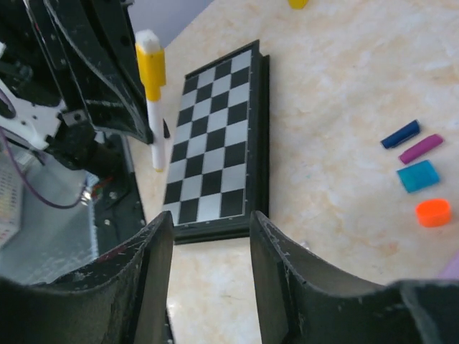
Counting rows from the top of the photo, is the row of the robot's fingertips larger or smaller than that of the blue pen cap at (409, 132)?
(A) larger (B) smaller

(A)

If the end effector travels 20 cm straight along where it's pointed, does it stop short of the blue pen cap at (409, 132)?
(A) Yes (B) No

(B)

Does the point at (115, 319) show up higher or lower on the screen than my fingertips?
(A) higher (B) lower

(B)

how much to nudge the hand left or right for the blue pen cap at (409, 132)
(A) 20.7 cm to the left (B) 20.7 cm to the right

(B)

